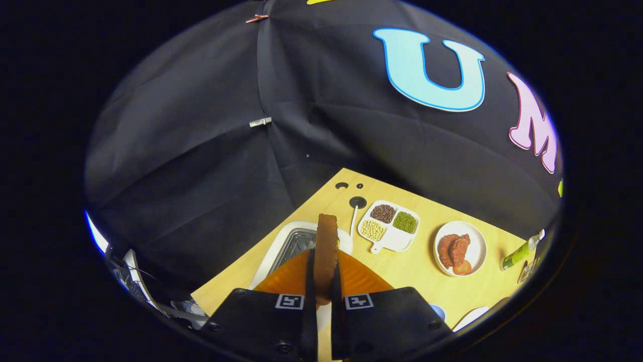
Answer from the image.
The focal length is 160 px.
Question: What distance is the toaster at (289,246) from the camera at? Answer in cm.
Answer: roughly 24 centimeters

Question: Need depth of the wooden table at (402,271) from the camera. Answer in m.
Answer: roughly 0.32 meters

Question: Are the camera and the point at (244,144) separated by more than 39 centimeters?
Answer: yes

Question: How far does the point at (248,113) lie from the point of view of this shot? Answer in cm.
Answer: roughly 55 centimeters

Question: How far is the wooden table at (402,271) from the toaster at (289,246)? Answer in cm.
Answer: roughly 28 centimeters

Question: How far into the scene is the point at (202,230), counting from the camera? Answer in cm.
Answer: roughly 54 centimeters

